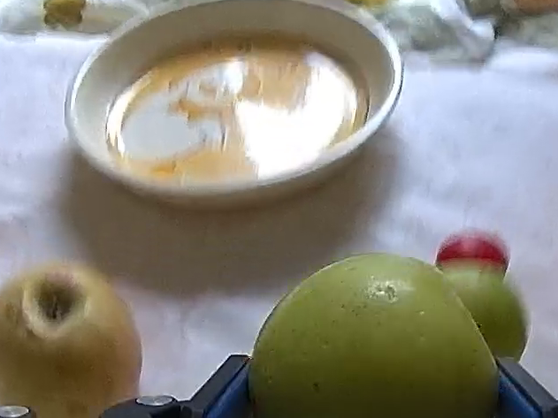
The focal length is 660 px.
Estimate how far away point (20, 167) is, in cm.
36.0
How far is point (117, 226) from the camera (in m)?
0.329
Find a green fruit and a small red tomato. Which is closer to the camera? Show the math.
Green fruit: pixel (370, 366), depth ≈ 11.1 cm
Small red tomato: pixel (469, 247), depth ≈ 29.5 cm
Compare the depths: 11.1 < 29.5
Closer: green fruit
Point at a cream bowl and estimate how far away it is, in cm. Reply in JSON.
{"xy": [325, 23], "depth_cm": 42.3}
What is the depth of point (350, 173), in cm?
35.8
